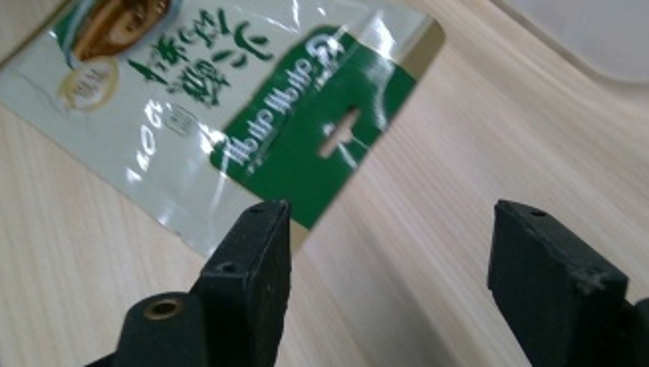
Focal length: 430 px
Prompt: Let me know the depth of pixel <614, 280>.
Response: Roughly 0.064 meters.

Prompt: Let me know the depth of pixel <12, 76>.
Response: Roughly 0.218 meters.

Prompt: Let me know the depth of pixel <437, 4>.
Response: Roughly 0.189 meters.

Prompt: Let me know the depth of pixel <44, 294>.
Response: Roughly 0.158 meters.

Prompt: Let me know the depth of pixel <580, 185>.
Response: Roughly 0.140 meters.

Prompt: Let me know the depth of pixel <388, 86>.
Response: Roughly 0.172 meters.

